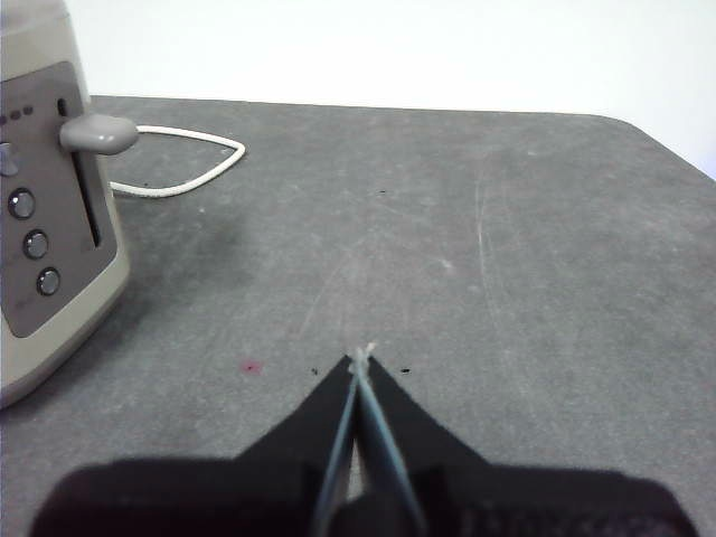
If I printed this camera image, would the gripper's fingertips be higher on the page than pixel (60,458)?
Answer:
Yes.
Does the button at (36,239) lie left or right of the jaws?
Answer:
Left.
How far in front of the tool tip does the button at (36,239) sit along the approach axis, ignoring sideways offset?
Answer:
Approximately 104 mm.
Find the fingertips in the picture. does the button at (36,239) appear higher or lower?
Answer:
Higher.
